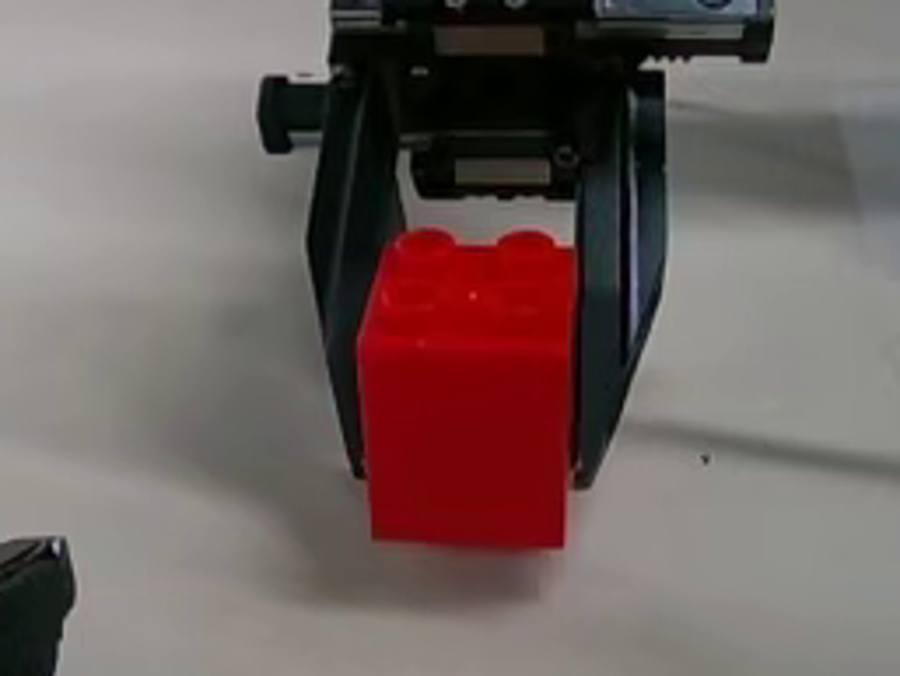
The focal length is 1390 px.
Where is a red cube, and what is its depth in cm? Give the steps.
Location: (471, 327)
Edges: (461, 544), (469, 246)
Apparent size = √((469 − 461)² + (544 − 246)²) = 298 px
Actual size ≈ 4.6 cm
Depth = focal length × actual size / apparent size = 1390 × 4.6 / 298 = 21.5 cm
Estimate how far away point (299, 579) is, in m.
0.229
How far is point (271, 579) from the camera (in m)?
0.229
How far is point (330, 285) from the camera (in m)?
0.237
